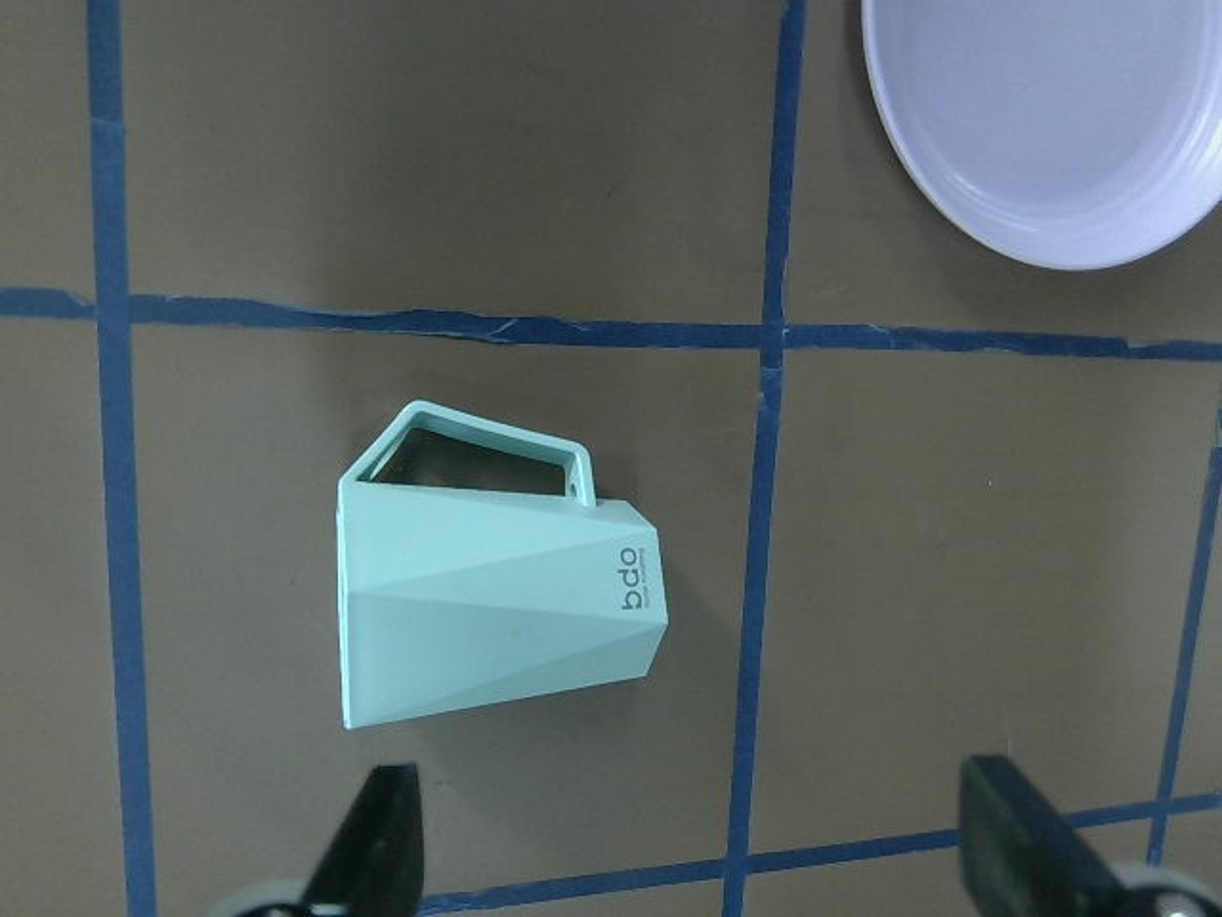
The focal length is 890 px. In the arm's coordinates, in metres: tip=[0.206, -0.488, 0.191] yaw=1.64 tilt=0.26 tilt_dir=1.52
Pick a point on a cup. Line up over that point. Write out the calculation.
Cup: at (489, 600)
Going straight down, the gripper lands at: (552, 586)
Gap right in the image ≈ -0.021 m
Gap up in the image ≈ -0.002 m
Image right, in the arm's axes = (cos(yaw), sin(yaw)) = (cos(1.64), sin(1.64)) = (-0.069, 0.998)
Image up, in the arm's axes = (-sin(yaw), cos(yaw)) = (-0.998, -0.069)
Move = gap right * image right + gap up * image up = -0.021 * (-0.069, 0.998) + (-0.002) * (-0.998, -0.069) = (0.003, -0.021) m
New position = tip + move = (0.206, -0.488) + (0.003, -0.021) = (0.209, -0.509) m
Length of the move = sqrt(0.003^2 + (-0.021)^2) = 0.021 m
Lined up already (within 0.02 m)? 0.021 >= 0.02, so no
